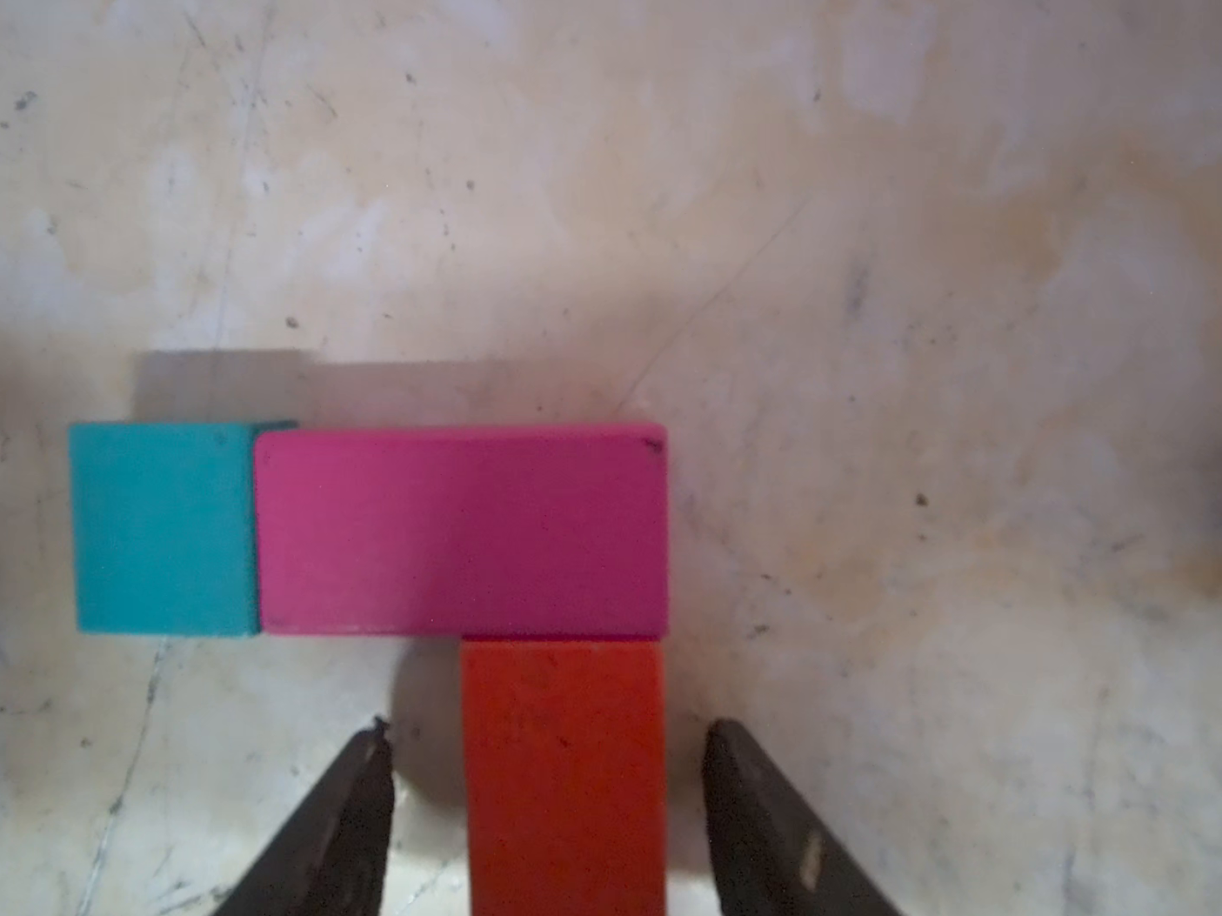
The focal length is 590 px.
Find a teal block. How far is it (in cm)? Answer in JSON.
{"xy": [163, 526], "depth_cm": 8.7}
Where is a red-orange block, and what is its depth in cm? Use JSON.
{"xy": [563, 787], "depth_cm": 8.5}
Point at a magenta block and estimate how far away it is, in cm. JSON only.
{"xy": [463, 531], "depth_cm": 8.4}
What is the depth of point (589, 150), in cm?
9.4
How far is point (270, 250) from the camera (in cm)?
9.9
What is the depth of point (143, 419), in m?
0.102
